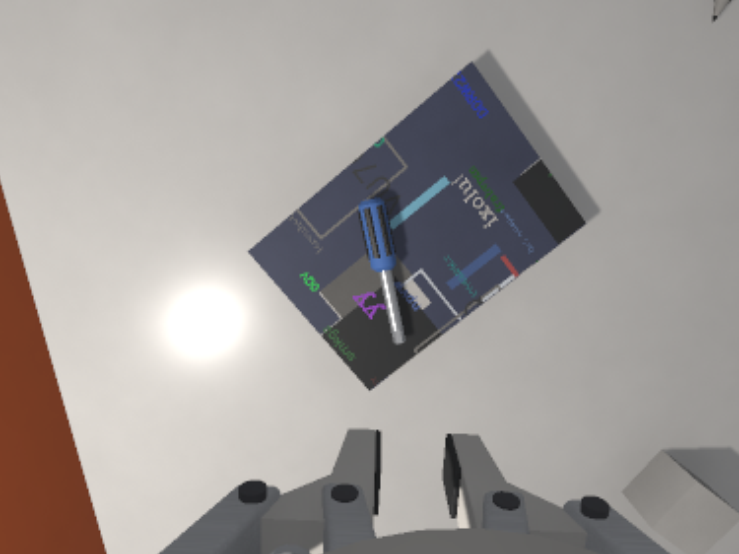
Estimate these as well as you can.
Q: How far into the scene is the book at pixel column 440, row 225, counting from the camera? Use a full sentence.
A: The camera sees the book at pixel column 440, row 225 at a depth of 35.9 centimetres.
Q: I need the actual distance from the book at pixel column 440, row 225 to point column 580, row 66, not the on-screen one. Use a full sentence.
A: The distance of the book at pixel column 440, row 225 from point column 580, row 66 is about 14.7 centimetres.
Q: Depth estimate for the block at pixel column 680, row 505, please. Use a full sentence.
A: From the lens, the block at pixel column 680, row 505 is about 35.7 centimetres away.
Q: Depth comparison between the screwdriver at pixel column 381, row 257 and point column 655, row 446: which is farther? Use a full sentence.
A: Measured from the camera, the farther of the screwdriver at pixel column 381, row 257 and point column 655, row 446 is point column 655, row 446.
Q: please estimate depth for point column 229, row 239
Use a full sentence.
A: The depth of point column 229, row 239 is 38.4 centimetres.
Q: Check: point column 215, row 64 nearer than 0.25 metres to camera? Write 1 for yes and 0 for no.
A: 0
